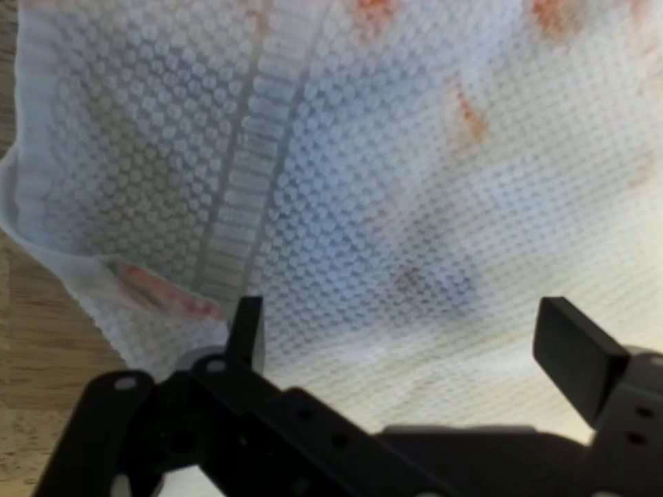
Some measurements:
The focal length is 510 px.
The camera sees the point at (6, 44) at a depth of 13.2 cm.
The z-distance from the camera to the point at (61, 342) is 17.1 cm.
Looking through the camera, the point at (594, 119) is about 17.3 cm away.
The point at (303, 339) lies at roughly 18.8 cm from the camera.
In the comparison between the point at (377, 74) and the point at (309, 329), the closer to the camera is the point at (377, 74).
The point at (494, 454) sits 9.1 cm from the camera.
